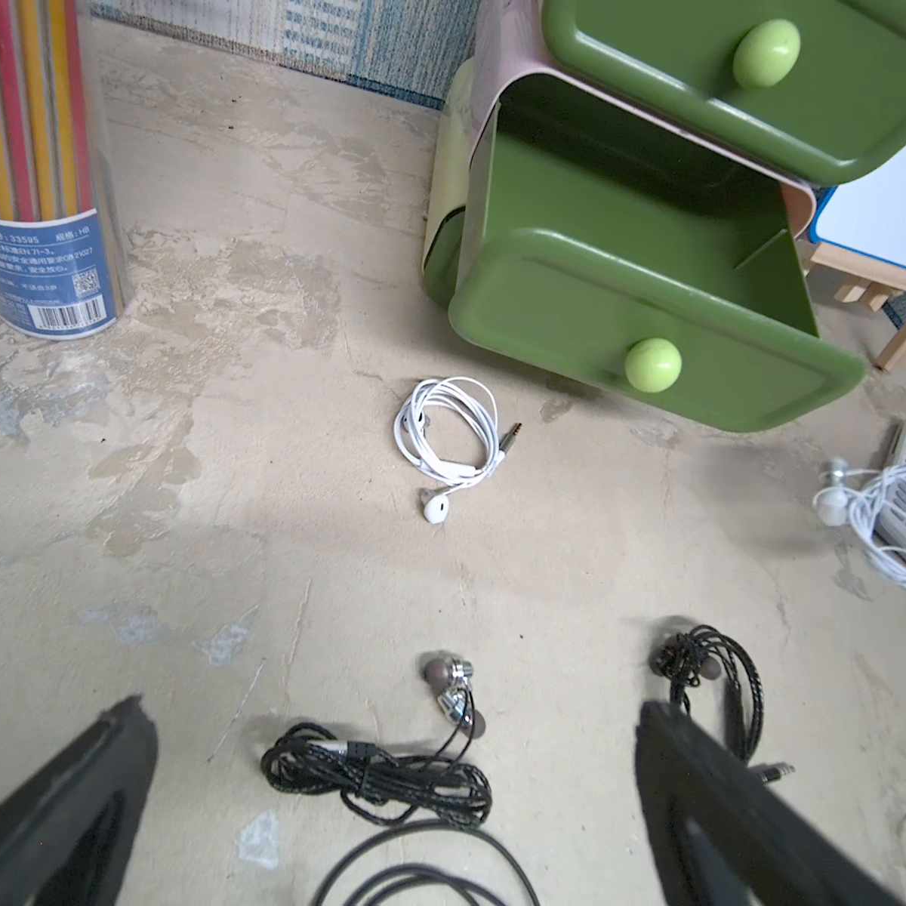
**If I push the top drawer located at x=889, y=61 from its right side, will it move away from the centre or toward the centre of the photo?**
toward the centre

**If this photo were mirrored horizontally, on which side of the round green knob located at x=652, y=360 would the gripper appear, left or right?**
right

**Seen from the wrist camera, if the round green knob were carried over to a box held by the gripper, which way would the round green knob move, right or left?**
left

